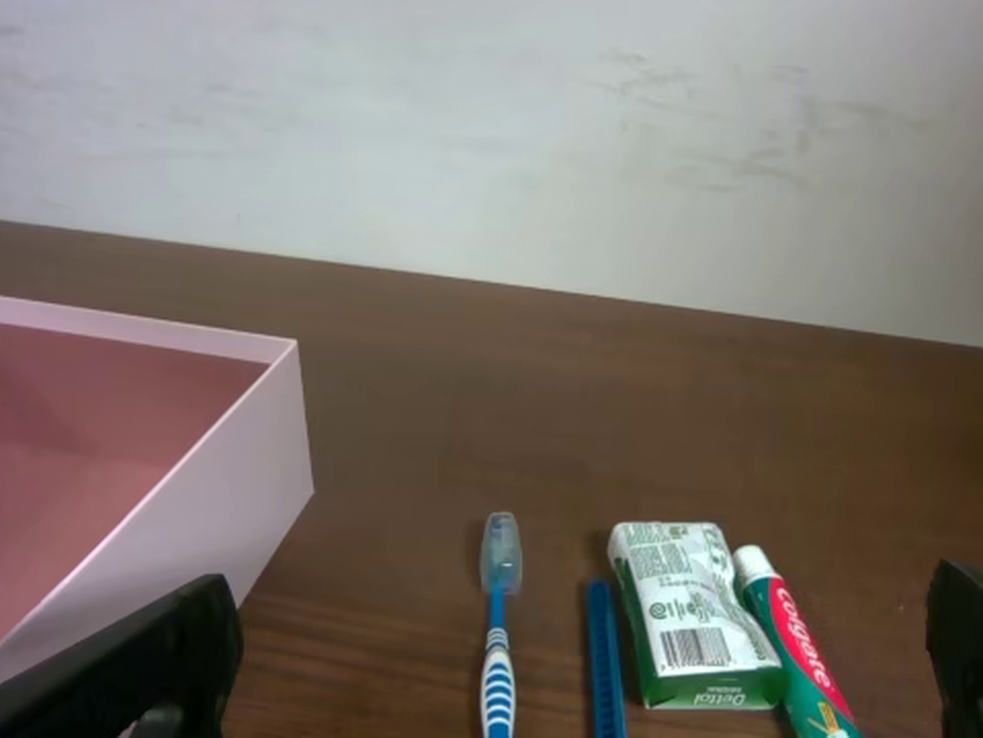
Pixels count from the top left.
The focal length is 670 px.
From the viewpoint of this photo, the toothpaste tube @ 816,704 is 253 mm away.
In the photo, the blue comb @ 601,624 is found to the right of the gripper.
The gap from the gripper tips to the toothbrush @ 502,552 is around 216 mm.
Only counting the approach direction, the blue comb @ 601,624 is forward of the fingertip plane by 144 mm.
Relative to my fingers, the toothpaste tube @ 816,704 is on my right.
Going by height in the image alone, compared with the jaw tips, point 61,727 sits lower.
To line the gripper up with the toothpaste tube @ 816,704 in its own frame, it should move 99 mm to the right and 152 mm down.
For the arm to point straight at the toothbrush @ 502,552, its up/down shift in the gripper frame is 132 mm down.
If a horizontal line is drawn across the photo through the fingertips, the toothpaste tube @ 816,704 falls below it.
